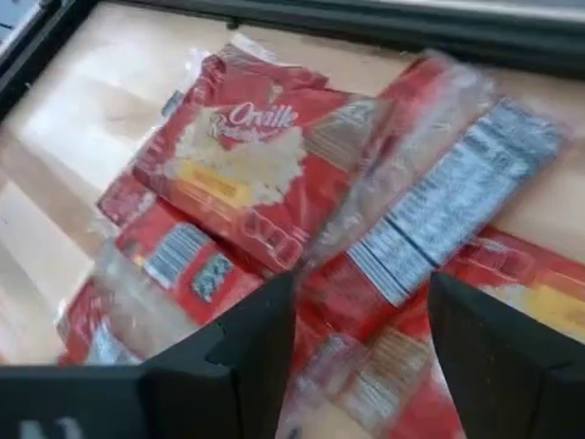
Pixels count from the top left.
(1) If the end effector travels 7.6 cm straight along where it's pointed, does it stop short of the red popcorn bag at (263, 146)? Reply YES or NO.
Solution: YES
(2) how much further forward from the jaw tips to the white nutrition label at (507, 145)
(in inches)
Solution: The white nutrition label at (507, 145) is 3.4 in ahead.
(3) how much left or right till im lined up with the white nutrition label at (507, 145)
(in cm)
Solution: It's 7.3 cm to the right.
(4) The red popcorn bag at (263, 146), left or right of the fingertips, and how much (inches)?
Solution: It's 1.9 in to the left.
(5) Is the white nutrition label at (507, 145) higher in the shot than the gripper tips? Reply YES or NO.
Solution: YES.
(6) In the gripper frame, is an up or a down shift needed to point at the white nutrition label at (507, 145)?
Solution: For pointing at the white nutrition label at (507, 145), the required vertical shift in gripper coordinates is up.
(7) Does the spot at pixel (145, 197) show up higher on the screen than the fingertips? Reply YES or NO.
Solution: YES.
